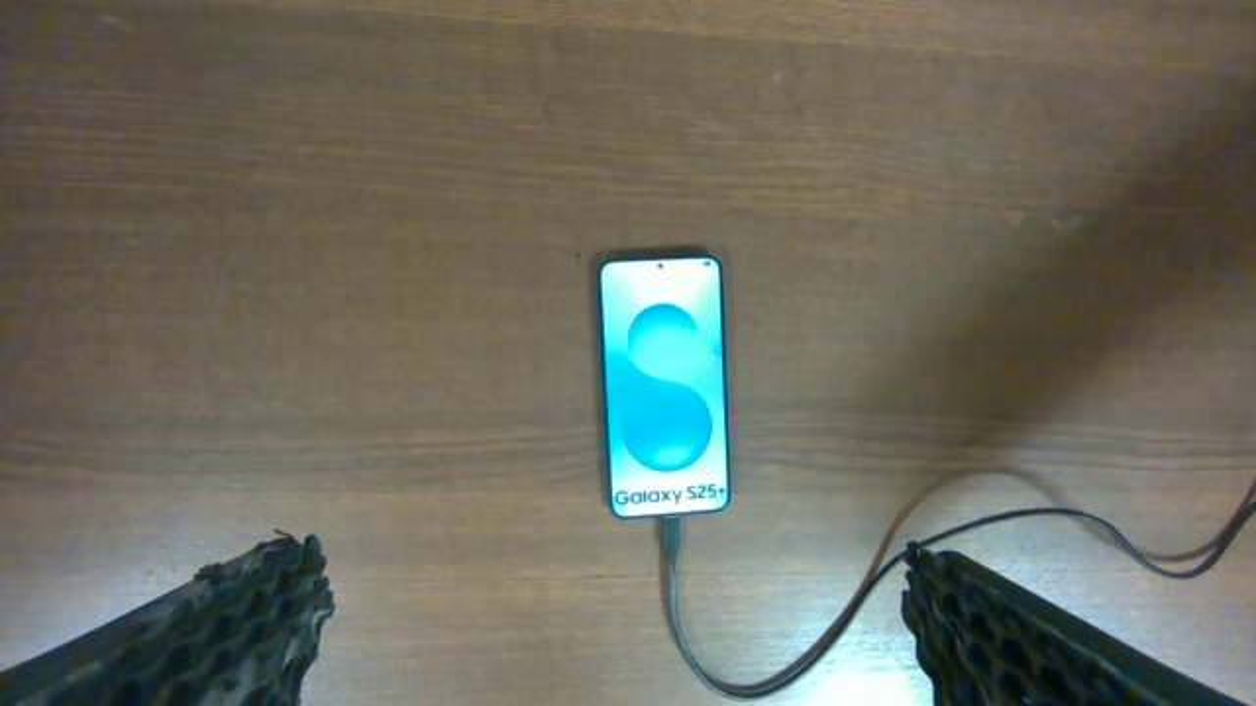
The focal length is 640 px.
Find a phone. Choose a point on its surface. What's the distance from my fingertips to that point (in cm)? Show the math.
Where the fingertips would meet: at (622, 579), depth: about 9.5 cm
Phone: at (664, 371), depth: about 38.9 cm
Forward = object depth - fingertip depth = 38.9 - 9.5 = 29.4 cm
Right of the fingertips: about 2.2 cm
Down from the fingertips: about -2.3 cm
Distance = sqrt(forward^2 + right^2 + down^2) = sqrt(29.4^2 + 2.2^2 + (-2.3)^2) = 29.6 cm
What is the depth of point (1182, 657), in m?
0.454
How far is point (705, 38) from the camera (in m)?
0.388
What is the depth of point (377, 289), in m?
0.375
